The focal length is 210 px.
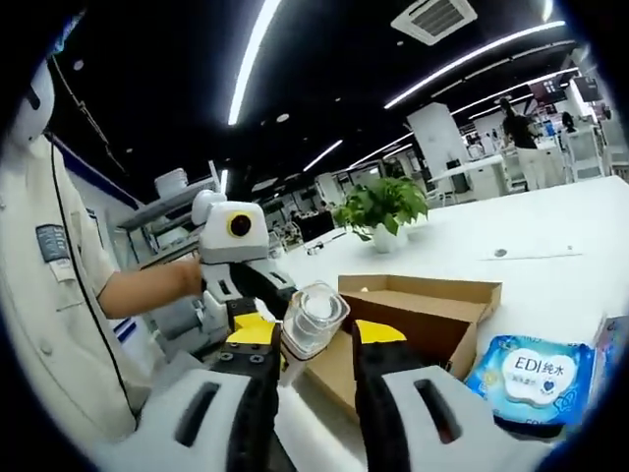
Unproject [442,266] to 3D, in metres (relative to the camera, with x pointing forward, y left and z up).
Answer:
(0.478, -0.342, -0.094)

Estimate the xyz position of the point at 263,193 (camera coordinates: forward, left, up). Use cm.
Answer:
(591.6, 152.6, 114.3)

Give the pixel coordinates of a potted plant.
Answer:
(381, 211)

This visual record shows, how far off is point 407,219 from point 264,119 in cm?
317.9

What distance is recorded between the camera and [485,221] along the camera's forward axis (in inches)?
22.70

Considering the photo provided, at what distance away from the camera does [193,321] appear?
1.57 metres

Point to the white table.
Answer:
(550, 226)

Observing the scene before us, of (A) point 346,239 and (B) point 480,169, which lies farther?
(B) point 480,169

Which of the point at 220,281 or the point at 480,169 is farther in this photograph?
the point at 480,169

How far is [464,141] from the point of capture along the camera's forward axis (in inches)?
171.87

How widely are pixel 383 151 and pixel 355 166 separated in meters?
0.99

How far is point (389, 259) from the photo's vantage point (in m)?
0.71

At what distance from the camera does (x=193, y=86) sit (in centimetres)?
156.1

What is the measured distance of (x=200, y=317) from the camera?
1481 millimetres

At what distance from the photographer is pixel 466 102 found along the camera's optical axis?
393.5 centimetres

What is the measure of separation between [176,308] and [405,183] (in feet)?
6.79

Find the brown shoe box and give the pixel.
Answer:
(423, 305)

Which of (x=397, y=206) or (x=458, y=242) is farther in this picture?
(x=397, y=206)

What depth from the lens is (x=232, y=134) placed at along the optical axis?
9.775 ft

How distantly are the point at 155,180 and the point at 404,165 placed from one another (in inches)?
233.68
